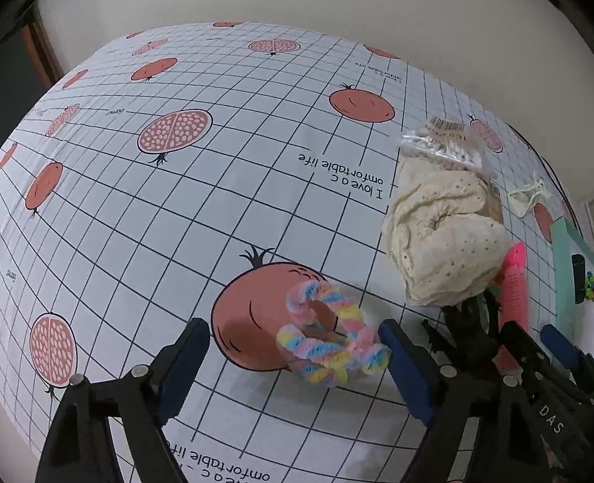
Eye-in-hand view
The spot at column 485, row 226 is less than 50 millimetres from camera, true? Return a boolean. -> false
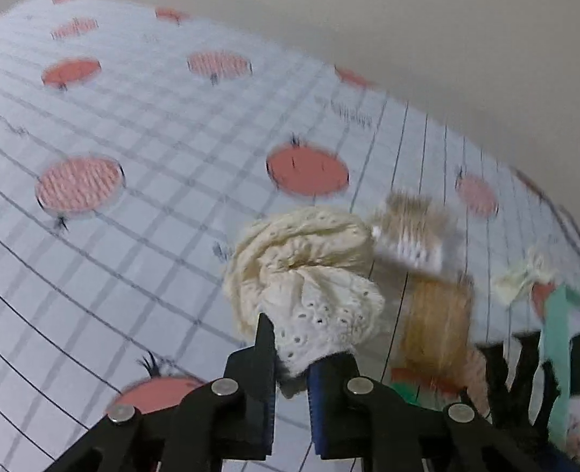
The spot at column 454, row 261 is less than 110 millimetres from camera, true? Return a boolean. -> false
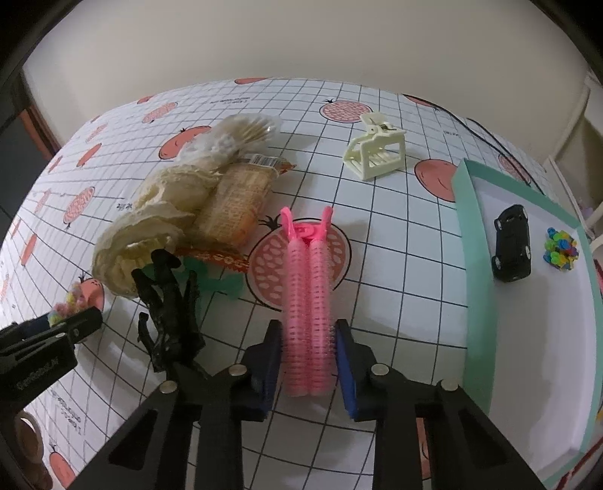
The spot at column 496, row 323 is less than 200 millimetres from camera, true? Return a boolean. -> true
